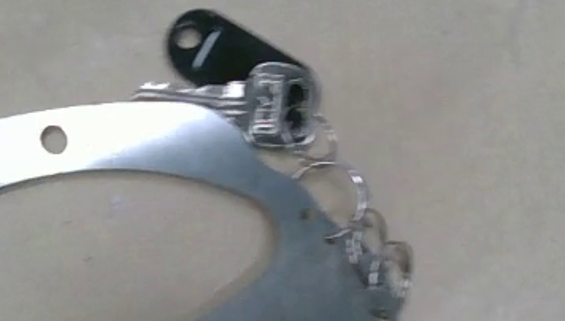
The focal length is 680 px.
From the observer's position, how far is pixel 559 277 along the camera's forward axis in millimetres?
216

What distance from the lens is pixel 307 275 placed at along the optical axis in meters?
0.20

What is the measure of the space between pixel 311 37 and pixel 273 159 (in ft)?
0.13

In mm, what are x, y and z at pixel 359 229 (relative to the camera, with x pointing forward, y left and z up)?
(205, -23, -21)

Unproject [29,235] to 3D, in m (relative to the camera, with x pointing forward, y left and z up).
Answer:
(0.185, 0.071, -0.021)

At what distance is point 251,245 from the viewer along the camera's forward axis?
198 millimetres

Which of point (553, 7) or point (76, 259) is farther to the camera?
point (553, 7)

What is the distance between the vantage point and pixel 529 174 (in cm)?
22.2

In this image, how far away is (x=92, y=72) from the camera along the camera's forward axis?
200 millimetres

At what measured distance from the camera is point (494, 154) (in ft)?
0.72

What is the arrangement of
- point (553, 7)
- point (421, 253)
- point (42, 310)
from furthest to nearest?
point (553, 7) → point (421, 253) → point (42, 310)

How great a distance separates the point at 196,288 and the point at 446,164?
0.09 meters

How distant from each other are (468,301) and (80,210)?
4.69 inches

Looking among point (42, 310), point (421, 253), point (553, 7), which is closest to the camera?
point (42, 310)

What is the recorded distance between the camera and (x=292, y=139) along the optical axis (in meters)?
0.21

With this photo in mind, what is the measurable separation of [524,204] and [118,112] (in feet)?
0.42

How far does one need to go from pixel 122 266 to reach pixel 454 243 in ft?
0.33

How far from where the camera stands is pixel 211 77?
0.20 metres

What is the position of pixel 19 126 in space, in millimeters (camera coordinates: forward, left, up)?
(191, 74, 10)

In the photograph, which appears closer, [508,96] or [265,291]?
[265,291]

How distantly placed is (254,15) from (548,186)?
0.350 ft

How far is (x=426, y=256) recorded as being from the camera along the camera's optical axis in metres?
0.21

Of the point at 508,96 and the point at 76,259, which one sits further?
the point at 508,96
